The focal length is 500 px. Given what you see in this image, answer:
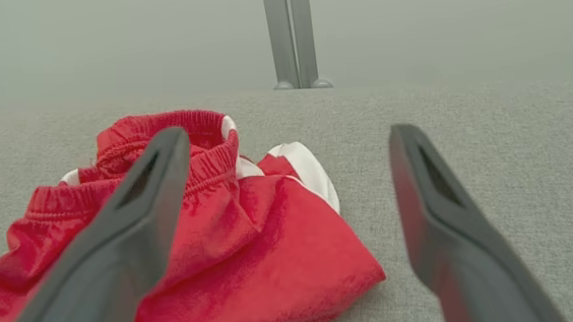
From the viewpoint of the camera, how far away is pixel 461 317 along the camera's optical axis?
0.075m

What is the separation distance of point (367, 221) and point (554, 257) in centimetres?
10.3

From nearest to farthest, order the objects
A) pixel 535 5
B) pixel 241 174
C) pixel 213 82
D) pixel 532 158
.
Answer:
pixel 241 174 → pixel 532 158 → pixel 535 5 → pixel 213 82

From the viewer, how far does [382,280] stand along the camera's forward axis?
0.264 meters

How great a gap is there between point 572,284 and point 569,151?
0.126 metres

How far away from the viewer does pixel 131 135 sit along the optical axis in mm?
268

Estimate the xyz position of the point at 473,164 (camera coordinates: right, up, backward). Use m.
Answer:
(0.130, -0.002, -0.356)

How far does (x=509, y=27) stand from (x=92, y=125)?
2.008 ft

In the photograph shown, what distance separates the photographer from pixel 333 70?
0.851m

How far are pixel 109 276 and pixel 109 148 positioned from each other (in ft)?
0.661

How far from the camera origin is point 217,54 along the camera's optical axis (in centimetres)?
87.7

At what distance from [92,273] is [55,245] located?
182 mm

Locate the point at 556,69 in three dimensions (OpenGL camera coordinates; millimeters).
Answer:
(415, 141, -773)

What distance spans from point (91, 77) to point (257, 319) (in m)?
0.843

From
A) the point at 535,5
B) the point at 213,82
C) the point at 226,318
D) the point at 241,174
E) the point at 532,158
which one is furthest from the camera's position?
the point at 213,82

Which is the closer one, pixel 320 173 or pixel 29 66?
pixel 320 173

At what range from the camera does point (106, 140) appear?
26.5cm

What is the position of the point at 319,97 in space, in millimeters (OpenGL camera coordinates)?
(33, 64, -501)

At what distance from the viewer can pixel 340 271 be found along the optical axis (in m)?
0.252

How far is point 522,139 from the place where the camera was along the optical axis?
14.86 inches

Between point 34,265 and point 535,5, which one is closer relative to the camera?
point 34,265

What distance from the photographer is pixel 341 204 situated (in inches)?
13.35

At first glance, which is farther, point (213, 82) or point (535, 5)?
point (213, 82)
